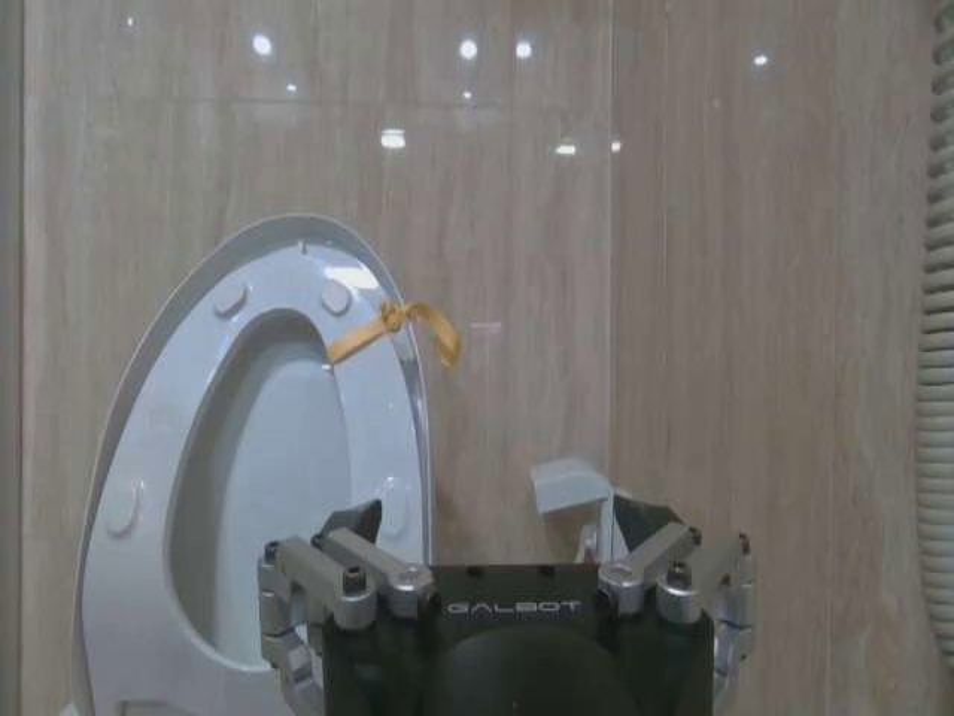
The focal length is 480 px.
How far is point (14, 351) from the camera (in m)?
0.82
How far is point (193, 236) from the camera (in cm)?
84.7
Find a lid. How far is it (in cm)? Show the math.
Pixel: (283, 507)
Edge pixels: (98, 458), (431, 487)
Size in the image = √((431 − 98)² + (487 − 458)²) = 334 px
Real size ≈ 38.6 cm
Distance = focal length × real size ÷ size in the image = 480 × 38.6 ÷ 334 = 55.5 cm
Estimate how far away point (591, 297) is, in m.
0.84
